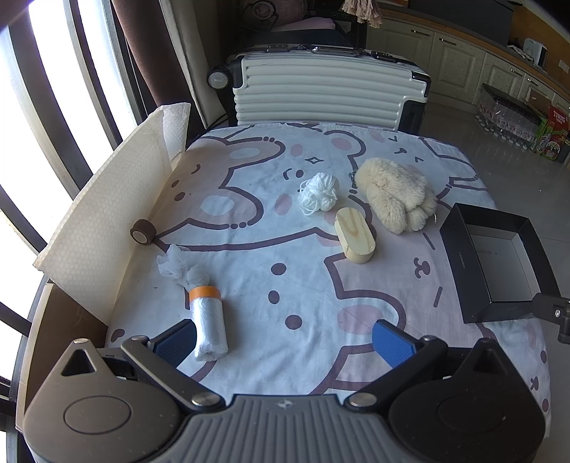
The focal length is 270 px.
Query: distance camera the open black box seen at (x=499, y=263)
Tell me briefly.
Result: Along the camera's viewing axis, the open black box seen at (x=499, y=263) is 0.37 metres out.
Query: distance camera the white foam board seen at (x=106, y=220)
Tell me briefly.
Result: Along the camera's viewing axis, the white foam board seen at (x=106, y=220) is 0.34 metres out.
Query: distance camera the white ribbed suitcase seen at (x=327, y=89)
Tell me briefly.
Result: Along the camera's viewing axis, the white ribbed suitcase seen at (x=327, y=89) is 0.53 metres out.
